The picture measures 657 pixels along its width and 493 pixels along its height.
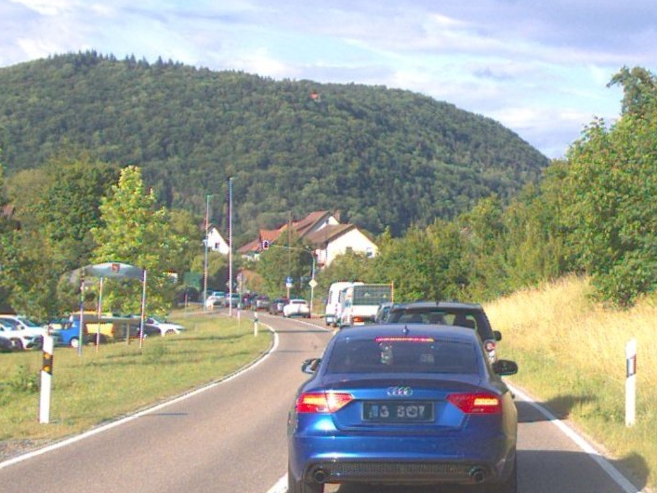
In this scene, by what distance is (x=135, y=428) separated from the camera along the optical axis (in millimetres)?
19445

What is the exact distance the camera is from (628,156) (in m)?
48.7

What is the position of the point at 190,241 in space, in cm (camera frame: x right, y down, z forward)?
(-647, -21, 7271)

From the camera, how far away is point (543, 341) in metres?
43.1

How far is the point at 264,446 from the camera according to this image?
17.1 metres

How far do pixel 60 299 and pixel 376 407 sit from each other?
42.3 meters

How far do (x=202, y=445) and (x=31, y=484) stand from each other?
150 inches

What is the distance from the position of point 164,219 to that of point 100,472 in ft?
194

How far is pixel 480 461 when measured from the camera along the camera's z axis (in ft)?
36.0

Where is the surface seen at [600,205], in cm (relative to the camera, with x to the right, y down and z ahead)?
(843, -125, 4607)

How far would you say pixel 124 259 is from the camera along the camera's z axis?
7352 cm

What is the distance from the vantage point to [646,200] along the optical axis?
136 feet

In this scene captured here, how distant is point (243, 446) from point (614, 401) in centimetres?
615

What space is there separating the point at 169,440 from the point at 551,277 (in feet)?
172

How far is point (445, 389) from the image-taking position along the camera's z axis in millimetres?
11073

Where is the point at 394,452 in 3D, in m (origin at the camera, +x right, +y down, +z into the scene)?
(0.48, 1.43, 10.97)

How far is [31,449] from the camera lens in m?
17.3
